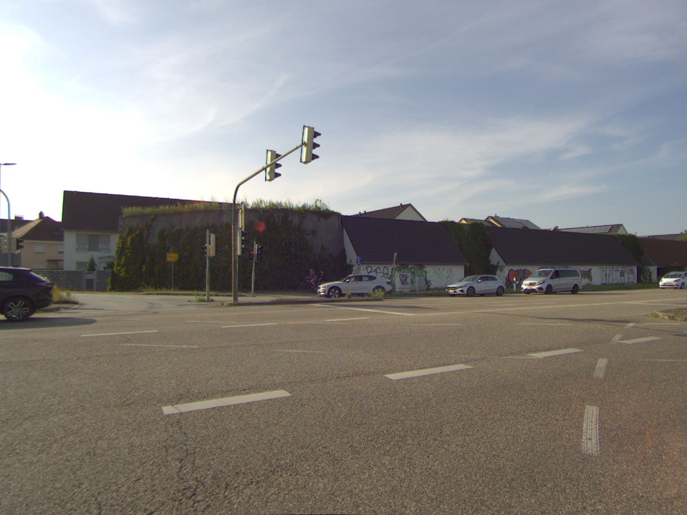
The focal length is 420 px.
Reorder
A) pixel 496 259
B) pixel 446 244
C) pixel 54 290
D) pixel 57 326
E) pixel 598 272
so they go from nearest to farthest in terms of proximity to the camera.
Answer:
pixel 57 326, pixel 54 290, pixel 446 244, pixel 496 259, pixel 598 272

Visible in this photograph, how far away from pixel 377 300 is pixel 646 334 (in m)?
11.8

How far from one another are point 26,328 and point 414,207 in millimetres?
52205

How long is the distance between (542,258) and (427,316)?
134 ft

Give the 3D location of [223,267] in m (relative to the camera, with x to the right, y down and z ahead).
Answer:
(-9.28, 0.73, 32.37)

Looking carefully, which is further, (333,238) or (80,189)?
(80,189)

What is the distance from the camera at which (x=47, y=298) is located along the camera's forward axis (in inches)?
477

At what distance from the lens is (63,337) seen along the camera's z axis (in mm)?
7860

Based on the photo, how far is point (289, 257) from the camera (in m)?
33.6

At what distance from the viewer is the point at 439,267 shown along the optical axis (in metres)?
39.5

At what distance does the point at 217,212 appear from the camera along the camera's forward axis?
109 feet

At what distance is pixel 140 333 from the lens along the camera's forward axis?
8424mm

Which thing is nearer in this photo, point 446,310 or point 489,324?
point 489,324

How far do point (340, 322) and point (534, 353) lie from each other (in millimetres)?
4882

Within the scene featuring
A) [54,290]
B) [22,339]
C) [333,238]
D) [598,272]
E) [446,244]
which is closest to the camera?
[22,339]

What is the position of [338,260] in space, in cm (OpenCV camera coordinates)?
(-47, 24, 3617)

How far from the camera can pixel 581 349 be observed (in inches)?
296

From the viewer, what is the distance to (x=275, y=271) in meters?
32.5

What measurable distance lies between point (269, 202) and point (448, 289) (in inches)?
601

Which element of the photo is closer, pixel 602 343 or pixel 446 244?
pixel 602 343

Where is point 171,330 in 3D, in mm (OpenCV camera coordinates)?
(-3732, 1529, 9028)

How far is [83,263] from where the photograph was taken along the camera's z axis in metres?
41.5

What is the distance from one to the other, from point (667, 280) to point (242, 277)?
40607mm
